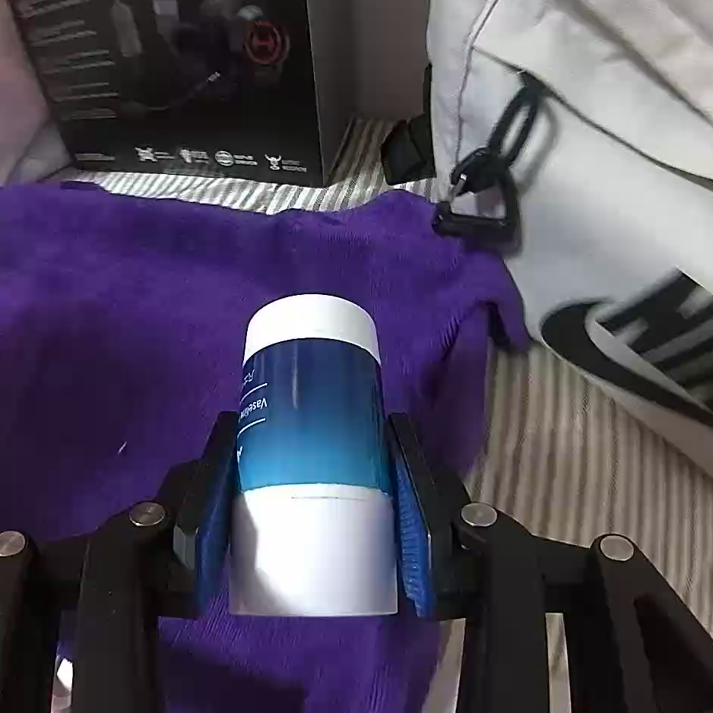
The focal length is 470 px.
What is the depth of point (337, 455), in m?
0.090
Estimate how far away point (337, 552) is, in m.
0.080
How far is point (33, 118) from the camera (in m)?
0.297
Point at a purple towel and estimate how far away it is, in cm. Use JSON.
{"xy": [64, 357], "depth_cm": 22.2}
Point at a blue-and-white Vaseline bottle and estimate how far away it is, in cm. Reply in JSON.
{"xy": [313, 525], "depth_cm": 8.2}
